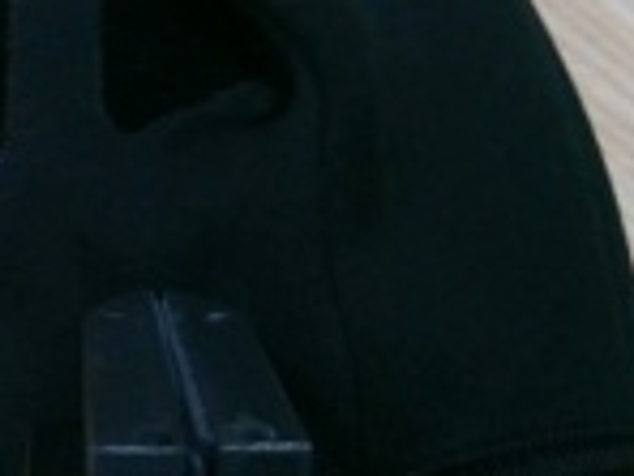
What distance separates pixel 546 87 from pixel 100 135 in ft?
0.200

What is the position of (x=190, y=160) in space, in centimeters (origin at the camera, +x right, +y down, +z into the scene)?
(-1.5, -0.9, 11.4)

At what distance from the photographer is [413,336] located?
110mm

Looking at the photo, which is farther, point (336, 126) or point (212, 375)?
point (336, 126)

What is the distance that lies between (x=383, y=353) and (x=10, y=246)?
0.143 feet

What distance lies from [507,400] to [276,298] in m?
0.027

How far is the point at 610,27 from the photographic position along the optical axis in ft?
0.509

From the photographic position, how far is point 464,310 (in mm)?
113

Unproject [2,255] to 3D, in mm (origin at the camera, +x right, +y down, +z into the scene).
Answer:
(-35, 2, 100)

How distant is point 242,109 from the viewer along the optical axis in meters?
0.119

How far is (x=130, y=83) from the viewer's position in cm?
11.6

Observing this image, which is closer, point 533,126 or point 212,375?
point 212,375

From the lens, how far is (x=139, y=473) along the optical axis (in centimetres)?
7.3

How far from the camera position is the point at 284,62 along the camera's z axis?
4.86 inches

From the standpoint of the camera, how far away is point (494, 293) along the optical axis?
0.115 metres

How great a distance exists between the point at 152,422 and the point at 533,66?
85mm

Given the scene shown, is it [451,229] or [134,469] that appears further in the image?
[451,229]

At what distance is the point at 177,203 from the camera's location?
0.363ft

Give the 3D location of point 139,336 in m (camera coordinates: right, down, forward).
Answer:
(-0.018, 0.010, 0.092)
